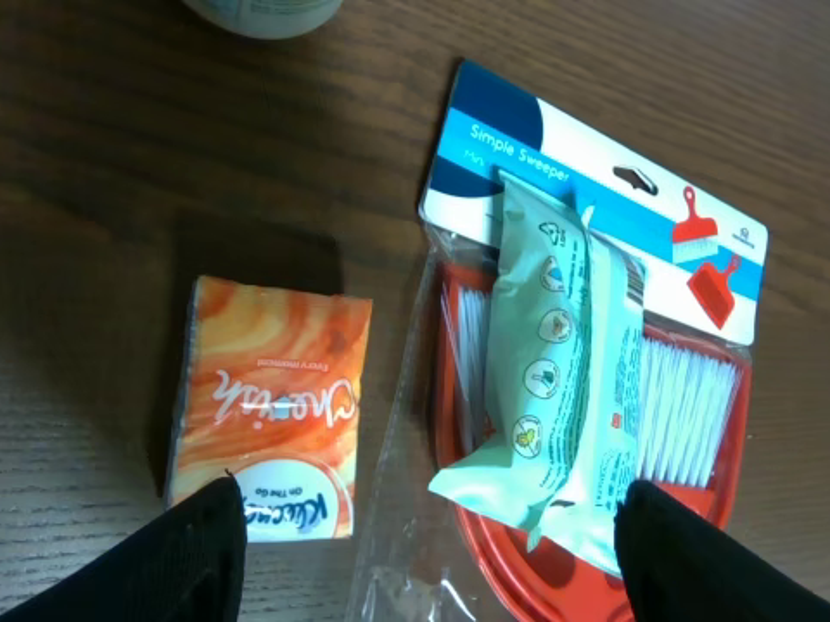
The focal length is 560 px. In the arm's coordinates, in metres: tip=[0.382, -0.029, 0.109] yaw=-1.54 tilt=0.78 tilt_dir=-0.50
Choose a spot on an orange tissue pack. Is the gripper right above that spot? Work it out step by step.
Orange tissue pack: at (270, 415)
Spot straight below the gripper: (308, 472)
Offset right in the picture ≈ -0.013 m
Offset up in the picture ≈ 0.016 m
Picture right, in the arm's axes = (cos(yaw), sin(yaw)) = (cos(-1.54), sin(-1.54)) = (0.031, -1.000)
Picture up, in the arm's axes = (-sin(yaw), cos(yaw)) = (1.000, 0.031)
Move = offset right * picture right + offset up * picture up = -0.013 * (0.031, -1.000) + 0.016 * (1.000, 0.031) = (0.016, 0.013) m
New position = tip + move = (0.382, -0.029) + (0.016, 0.013) = (0.398, -0.016) m
Distance to move = sqrt(0.016^2 + 0.013^2) = 0.021 m
Lined up (within 0.02 m)? 0.021 >= 0.02, so no
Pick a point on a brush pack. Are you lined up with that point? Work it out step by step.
Brush pack: at (687, 412)
Spot straight below the gripper: (308, 472)
Offset right in the picture ≈ 0.176 m
Offset up in the picture ≈ 0.021 m
Picture right, in the arm's axes = (cos(yaw), sin(yaw)) = (cos(-1.54), sin(-1.54)) = (0.031, -1.000)
Picture up, in the arm's axes = (-sin(yaw), cos(yaw)) = (1.000, 0.031)
Move = offset right * picture right + offset up * picture up = 0.176 * (0.031, -1.000) + 0.021 * (1.000, 0.031) = (0.026, -0.175) m
New position = tip + move = (0.382, -0.029) + (0.026, -0.175) = (0.408, -0.204) m
Distance to move = sqrt(0.026^2 + (-0.175)^2) = 0.177 m
Lined up (within 0.02 m)? 0.177 >= 0.02, so no
